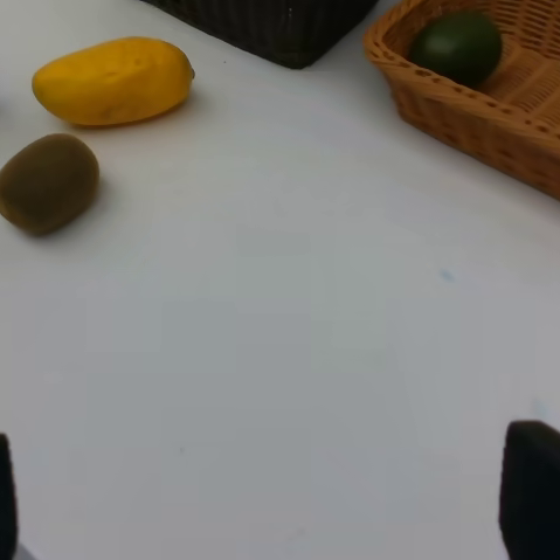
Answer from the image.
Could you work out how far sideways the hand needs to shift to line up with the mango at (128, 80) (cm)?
Best guess: 8.0 cm to the left.
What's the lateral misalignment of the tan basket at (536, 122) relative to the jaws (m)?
0.191 m to the right, approximately.
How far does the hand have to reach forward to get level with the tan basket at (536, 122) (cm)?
Around 36.5 cm forward.
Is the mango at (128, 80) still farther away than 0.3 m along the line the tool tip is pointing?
Yes.
